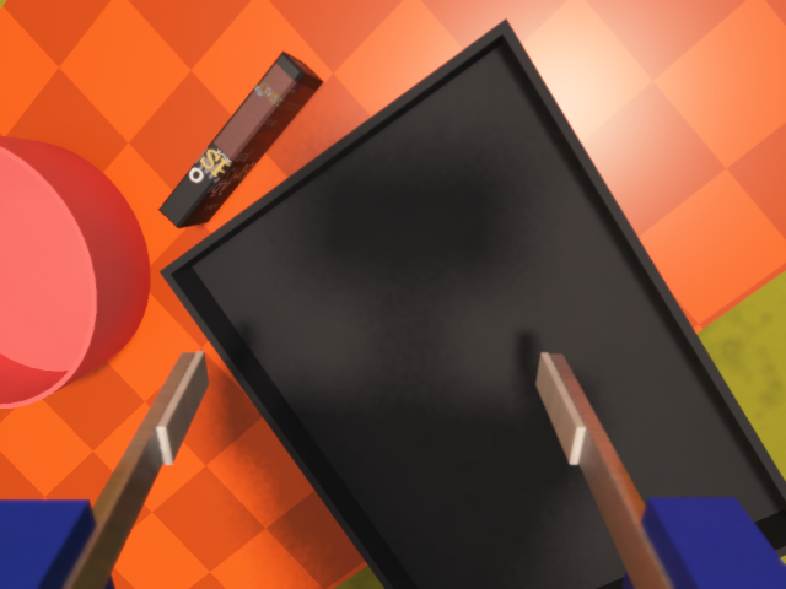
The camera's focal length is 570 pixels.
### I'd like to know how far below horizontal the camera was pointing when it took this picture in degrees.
74

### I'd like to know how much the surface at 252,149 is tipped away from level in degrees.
90

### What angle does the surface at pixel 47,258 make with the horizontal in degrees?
0

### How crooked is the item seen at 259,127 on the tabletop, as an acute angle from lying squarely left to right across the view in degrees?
47

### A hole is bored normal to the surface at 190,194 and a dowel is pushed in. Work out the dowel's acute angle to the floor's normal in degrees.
1

